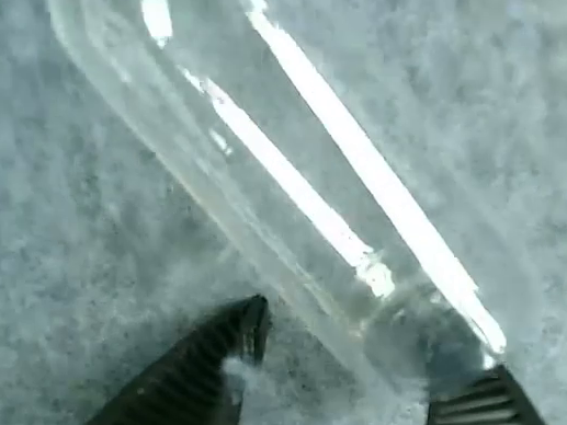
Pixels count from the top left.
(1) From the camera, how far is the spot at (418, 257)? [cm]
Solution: 11.5 centimeters
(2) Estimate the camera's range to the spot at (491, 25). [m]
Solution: 0.107 meters
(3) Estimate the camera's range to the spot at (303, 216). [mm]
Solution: 113 millimeters
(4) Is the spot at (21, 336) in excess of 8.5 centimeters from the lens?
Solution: yes
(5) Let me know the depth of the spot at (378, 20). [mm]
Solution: 106 millimeters
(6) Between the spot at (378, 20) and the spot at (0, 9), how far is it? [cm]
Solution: 7.7 centimeters
